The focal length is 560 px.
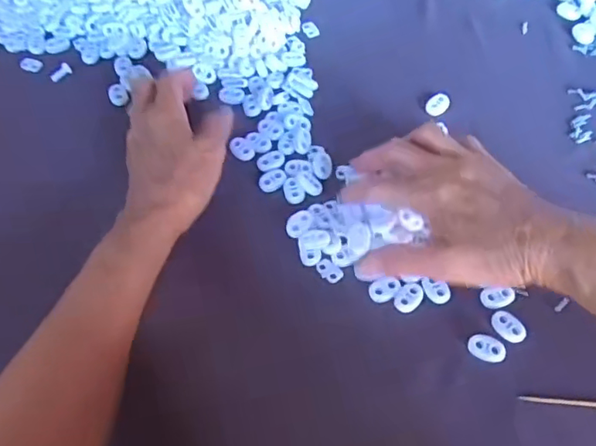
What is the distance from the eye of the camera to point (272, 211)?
1.377 feet

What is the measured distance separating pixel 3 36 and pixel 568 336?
0.545 metres

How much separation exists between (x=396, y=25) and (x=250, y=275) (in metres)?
0.288

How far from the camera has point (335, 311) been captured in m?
0.381

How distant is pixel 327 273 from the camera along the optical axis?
389 mm

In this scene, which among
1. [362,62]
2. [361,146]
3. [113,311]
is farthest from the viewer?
[362,62]

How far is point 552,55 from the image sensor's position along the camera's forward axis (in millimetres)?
496

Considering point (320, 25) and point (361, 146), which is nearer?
point (361, 146)

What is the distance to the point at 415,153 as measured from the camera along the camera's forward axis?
383 mm

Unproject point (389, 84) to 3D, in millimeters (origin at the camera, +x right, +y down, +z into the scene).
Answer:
(80, -121, 486)

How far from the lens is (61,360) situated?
29.1cm

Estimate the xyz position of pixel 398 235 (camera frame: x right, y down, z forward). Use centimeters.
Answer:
(7.0, 0.9, 38.7)

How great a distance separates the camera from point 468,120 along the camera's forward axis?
456 millimetres

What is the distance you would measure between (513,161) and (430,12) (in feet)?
0.623

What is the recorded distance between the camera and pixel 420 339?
0.362 m

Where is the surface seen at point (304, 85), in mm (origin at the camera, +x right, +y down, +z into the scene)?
(5, -118, 476)

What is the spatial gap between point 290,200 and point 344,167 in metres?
0.051

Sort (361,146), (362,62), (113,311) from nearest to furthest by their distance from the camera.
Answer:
(113,311), (361,146), (362,62)

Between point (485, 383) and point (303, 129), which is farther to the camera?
point (303, 129)

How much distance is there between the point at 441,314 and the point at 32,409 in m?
0.248

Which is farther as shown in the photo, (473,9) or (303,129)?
(473,9)

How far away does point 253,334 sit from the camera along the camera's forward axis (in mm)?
386

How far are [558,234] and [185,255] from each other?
0.821ft
